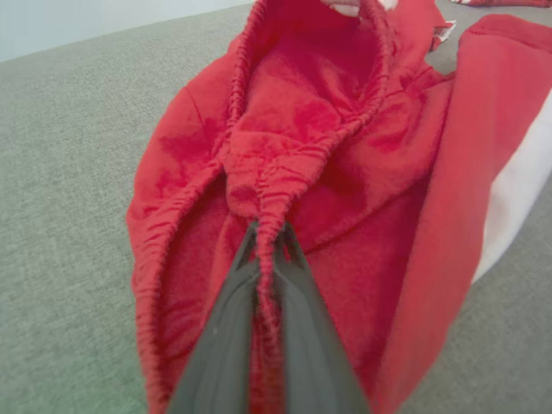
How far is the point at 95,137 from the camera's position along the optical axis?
0.487 ft

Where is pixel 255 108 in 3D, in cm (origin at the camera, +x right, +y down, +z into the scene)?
(-0.9, -4.2, 11.9)

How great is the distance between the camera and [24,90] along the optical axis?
18.3cm

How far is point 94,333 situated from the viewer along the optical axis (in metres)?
0.091

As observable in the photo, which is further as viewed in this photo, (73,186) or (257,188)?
(73,186)

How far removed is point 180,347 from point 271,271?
0.042m

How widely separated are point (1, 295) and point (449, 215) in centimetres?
17.0

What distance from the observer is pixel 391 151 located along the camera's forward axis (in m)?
0.122

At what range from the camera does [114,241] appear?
0.366ft

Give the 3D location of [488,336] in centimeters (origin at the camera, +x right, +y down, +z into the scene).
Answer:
(8.2, 5.0, 10.5)

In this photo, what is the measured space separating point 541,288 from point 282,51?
0.159 meters

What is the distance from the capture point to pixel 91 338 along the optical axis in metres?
0.090

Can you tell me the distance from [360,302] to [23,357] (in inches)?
4.64

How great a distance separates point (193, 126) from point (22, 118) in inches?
4.87

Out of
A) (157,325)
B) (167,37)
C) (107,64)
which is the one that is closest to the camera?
(157,325)

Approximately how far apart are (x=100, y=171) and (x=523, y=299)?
0.653 feet

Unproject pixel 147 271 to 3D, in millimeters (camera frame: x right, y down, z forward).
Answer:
(-45, 22, 95)

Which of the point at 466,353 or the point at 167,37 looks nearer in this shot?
the point at 466,353

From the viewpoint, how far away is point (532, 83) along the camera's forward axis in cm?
14.6

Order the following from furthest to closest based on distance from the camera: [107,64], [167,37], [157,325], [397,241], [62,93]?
[167,37] > [107,64] > [62,93] > [397,241] > [157,325]

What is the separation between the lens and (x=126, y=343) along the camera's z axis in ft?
0.297

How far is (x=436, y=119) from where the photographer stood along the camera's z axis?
131 mm
